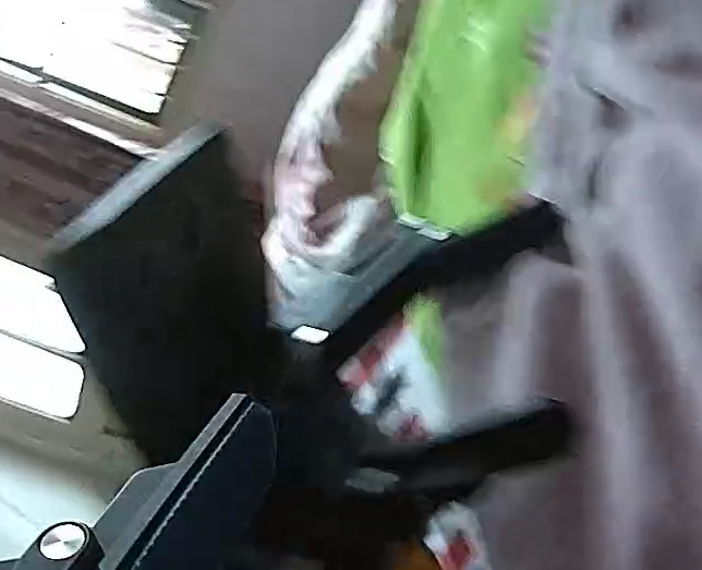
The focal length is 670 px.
> Tell me whether the point at (697, 58) is closer to the camera than the point at (0, 166). Return a boolean.
True
> Tell me whether the point at (380, 166) is closer to the camera than the point at (82, 325). Return a boolean.
False
> Tell me whether the point at (630, 370) is closer to the camera than the point at (52, 193). Return a boolean.
True
